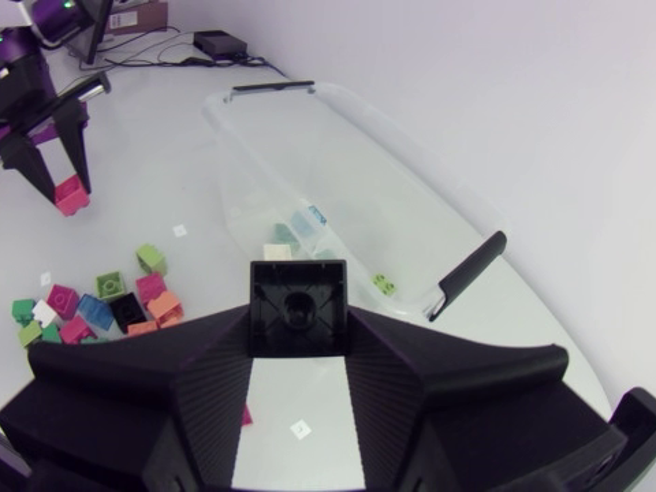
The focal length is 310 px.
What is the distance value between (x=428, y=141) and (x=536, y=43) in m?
0.302

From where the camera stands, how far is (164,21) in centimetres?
147.6

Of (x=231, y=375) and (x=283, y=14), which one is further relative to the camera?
(x=283, y=14)

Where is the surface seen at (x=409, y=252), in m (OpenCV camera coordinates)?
(0.095, 0.008, 0.355)

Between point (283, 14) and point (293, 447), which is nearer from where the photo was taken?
point (293, 447)

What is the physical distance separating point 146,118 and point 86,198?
0.407 m

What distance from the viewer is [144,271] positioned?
321 mm

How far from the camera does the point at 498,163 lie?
0.483 metres

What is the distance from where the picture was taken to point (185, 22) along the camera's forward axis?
4.150ft

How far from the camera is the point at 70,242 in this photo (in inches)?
12.11

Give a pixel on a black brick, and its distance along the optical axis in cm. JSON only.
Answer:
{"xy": [298, 308], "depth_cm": 9.6}

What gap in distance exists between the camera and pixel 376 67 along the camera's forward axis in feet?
1.960

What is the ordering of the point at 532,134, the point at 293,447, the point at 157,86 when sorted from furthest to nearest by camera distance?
the point at 157,86
the point at 532,134
the point at 293,447

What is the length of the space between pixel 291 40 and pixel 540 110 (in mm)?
693

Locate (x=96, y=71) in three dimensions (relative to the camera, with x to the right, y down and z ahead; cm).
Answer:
(-70.7, -53.5, 64.7)

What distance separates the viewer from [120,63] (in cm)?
68.5

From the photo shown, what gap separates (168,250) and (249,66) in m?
0.737

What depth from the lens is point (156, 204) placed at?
1.282 ft
